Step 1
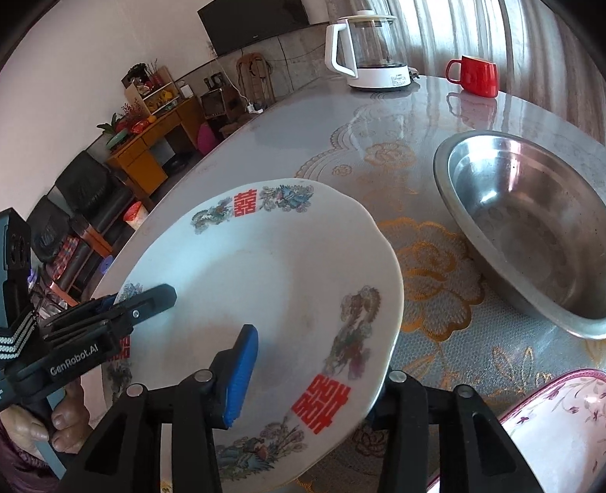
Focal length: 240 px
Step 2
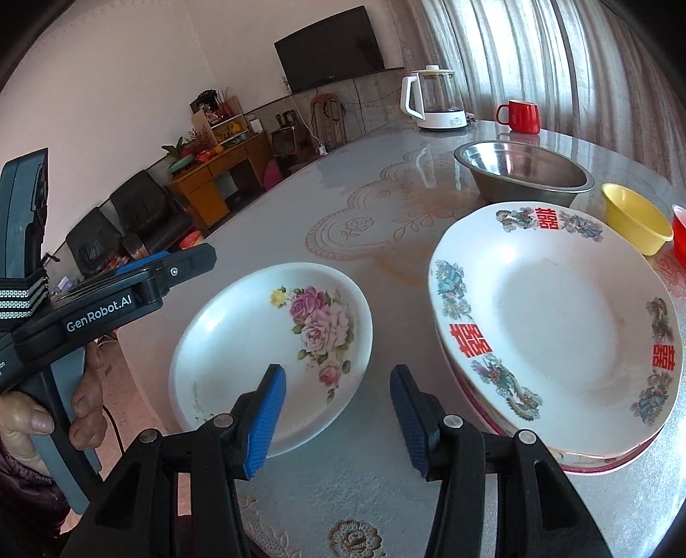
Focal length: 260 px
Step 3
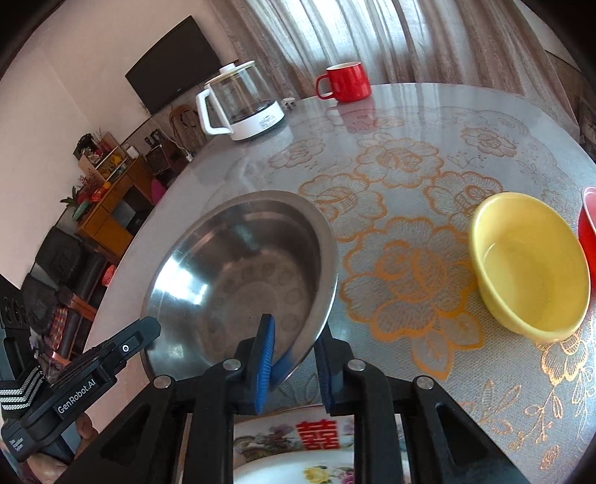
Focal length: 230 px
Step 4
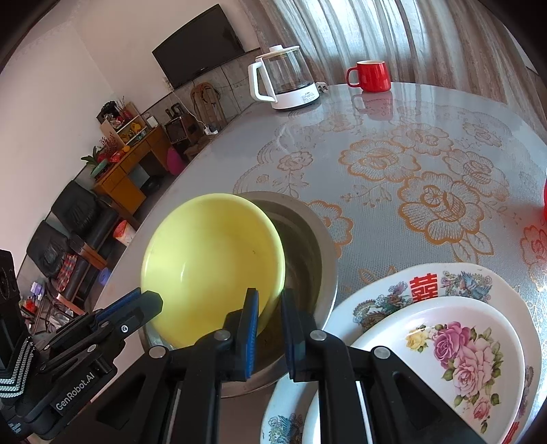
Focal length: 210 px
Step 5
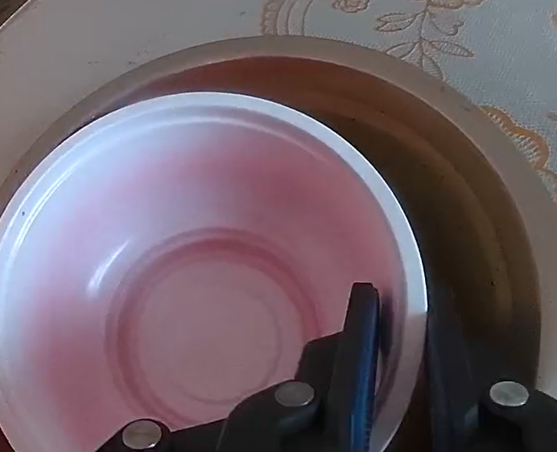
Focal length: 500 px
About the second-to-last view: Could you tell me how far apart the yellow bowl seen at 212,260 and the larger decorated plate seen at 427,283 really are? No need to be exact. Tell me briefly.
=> Somewhere around 17cm.
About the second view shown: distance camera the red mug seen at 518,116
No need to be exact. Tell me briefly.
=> About 41cm.
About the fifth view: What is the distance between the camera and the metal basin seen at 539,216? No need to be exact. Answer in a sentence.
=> It's 11cm away.
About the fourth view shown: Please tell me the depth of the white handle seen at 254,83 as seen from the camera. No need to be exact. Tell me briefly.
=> Roughly 39cm from the viewpoint.
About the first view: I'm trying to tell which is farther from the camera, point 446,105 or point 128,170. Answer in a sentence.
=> Point 128,170 is the farther one.
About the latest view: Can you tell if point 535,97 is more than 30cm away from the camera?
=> nope
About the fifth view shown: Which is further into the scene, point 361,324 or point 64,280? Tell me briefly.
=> Point 64,280.
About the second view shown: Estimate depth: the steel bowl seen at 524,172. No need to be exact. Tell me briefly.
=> Approximately 24cm.
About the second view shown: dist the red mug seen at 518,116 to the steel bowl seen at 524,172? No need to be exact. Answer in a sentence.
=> I'd say 40cm.
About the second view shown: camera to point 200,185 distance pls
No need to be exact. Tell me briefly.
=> Approximately 214cm.
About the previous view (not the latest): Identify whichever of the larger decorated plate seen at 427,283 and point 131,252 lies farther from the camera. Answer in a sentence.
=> Point 131,252 is further.
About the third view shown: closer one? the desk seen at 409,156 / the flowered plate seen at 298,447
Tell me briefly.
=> The flowered plate, I think.
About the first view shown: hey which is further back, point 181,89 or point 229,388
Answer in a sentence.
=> Point 181,89 is the more distant one.
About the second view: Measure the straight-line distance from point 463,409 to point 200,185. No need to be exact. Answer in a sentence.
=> I get 271cm.
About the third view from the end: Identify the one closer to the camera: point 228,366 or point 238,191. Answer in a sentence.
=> Point 228,366 sits closer.
